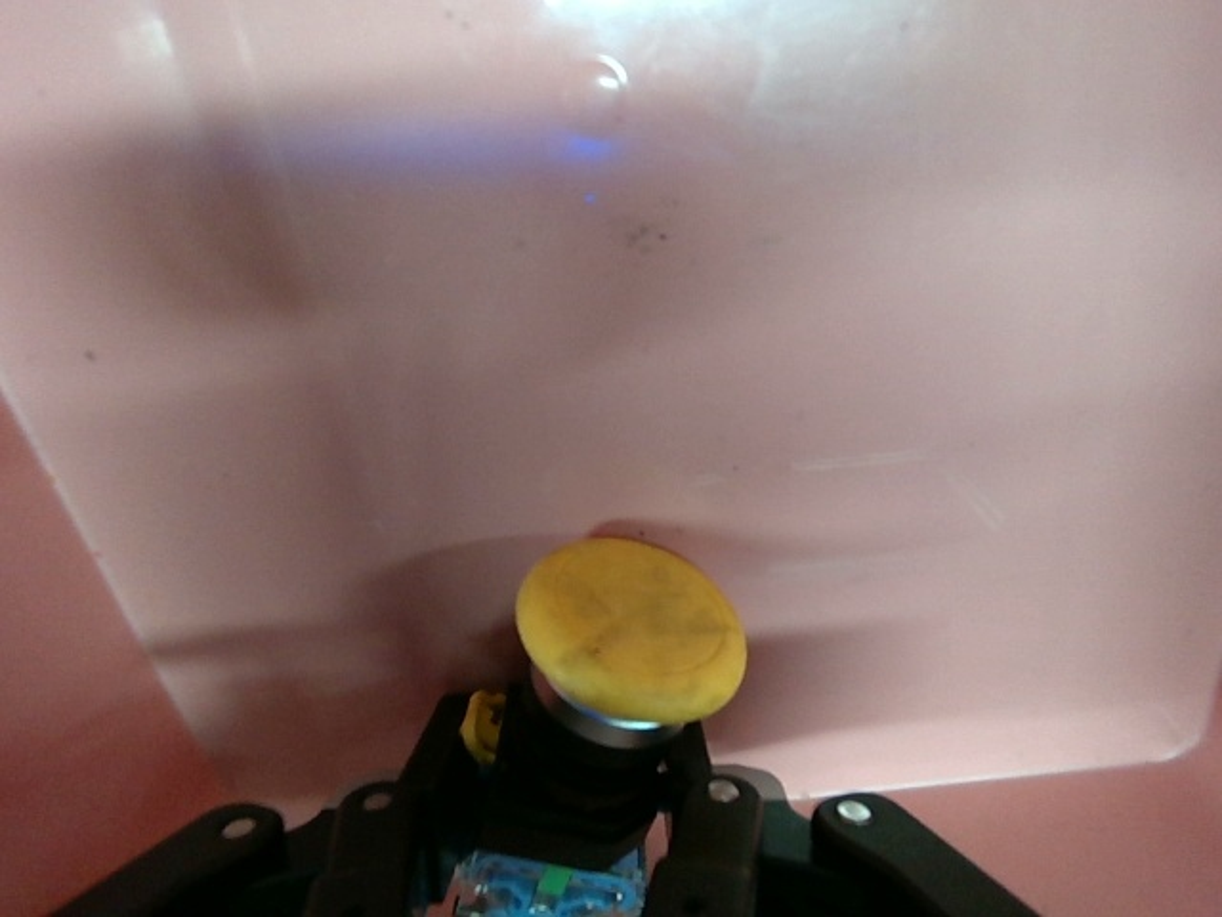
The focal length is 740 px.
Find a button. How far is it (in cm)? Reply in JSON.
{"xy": [631, 650], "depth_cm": 12.0}
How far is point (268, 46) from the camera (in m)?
0.103
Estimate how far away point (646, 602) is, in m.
0.128
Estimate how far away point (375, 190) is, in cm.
11.1
